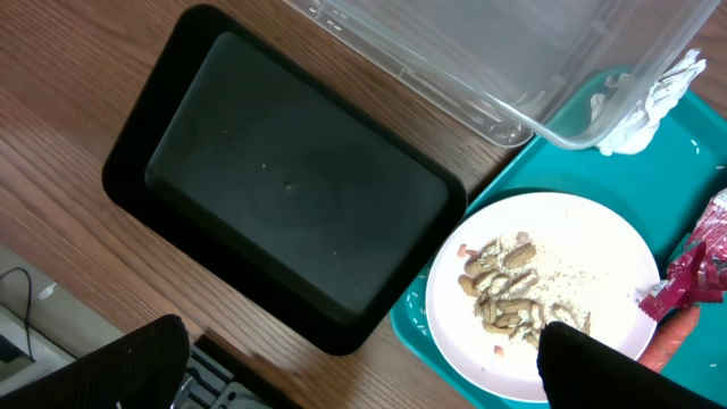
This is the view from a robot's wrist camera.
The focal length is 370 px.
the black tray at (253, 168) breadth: 0.194 meters
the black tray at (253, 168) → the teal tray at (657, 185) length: 0.343 meters
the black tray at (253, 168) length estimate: 0.273 meters
